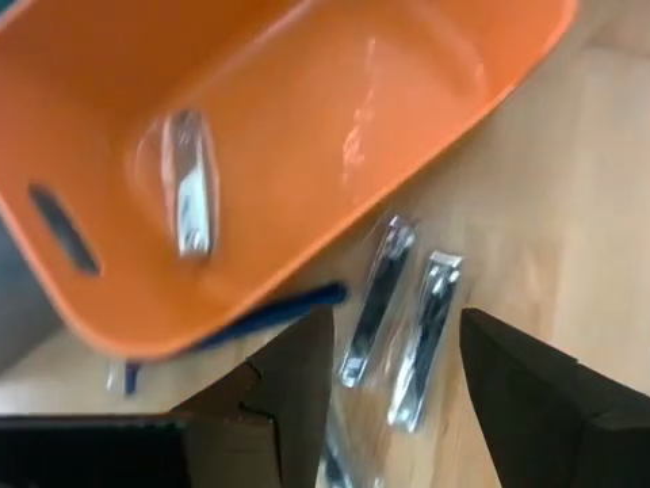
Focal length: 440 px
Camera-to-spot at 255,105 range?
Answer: Close to 23.1 cm.
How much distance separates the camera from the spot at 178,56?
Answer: 22.1 cm, roughly.
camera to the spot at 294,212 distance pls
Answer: 21.8 cm.
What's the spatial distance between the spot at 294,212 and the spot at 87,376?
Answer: I'd say 13.8 cm.
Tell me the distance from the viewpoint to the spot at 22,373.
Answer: Around 24.4 cm.
